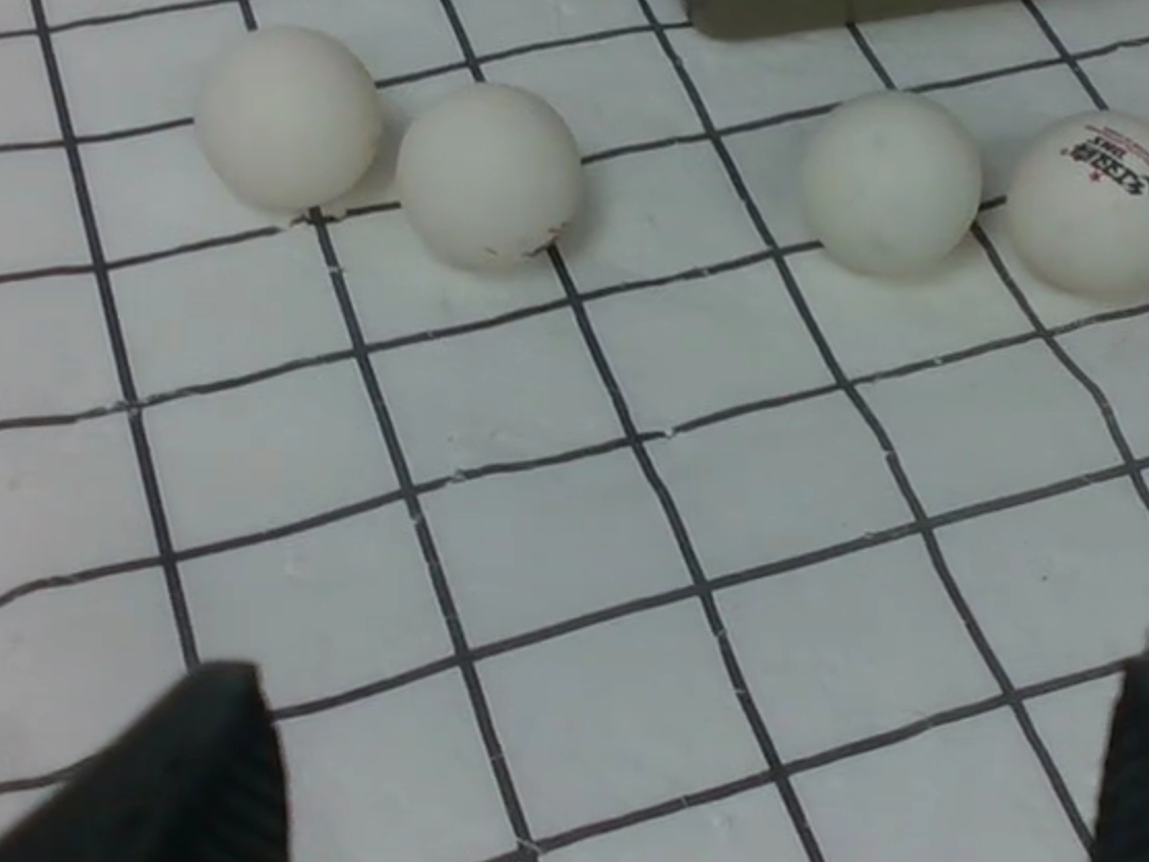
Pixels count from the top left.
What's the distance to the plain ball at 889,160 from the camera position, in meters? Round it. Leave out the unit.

0.40

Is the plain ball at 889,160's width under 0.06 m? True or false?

true

